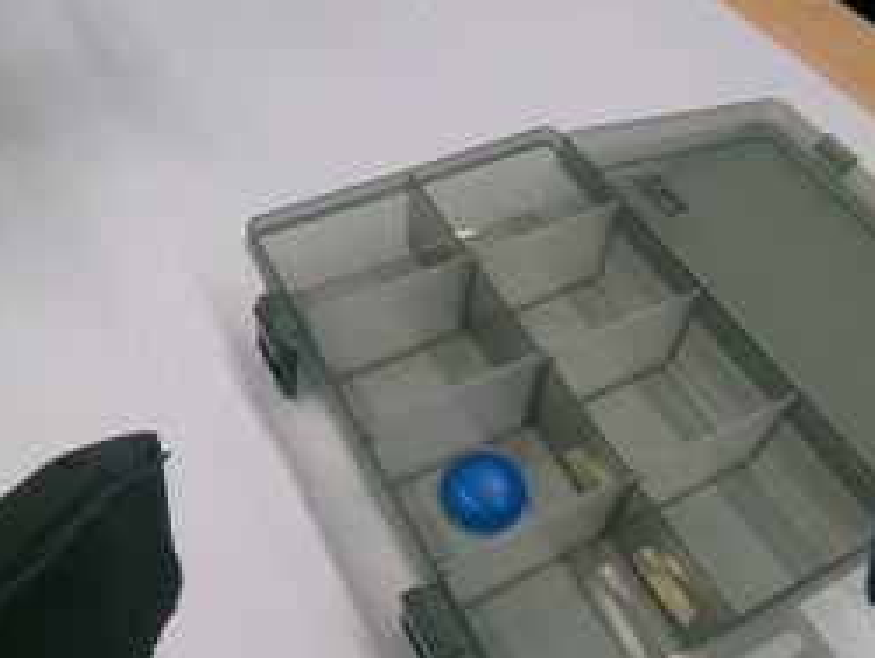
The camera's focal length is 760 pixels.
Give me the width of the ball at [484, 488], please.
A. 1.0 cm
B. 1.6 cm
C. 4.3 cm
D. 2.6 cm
D.

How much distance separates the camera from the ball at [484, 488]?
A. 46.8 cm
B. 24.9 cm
B.

